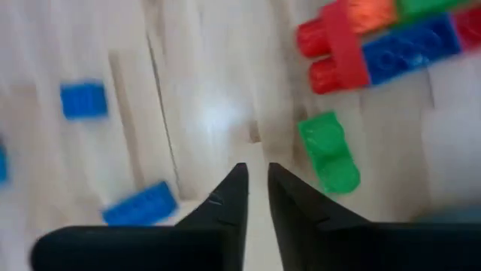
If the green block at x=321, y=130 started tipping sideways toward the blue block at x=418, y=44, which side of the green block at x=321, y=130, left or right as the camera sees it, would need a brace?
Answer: Right
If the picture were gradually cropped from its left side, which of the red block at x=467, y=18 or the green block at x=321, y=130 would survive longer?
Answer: The red block
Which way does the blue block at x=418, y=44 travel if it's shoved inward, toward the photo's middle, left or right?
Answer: Left
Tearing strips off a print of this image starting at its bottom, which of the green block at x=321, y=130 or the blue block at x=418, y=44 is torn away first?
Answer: The green block
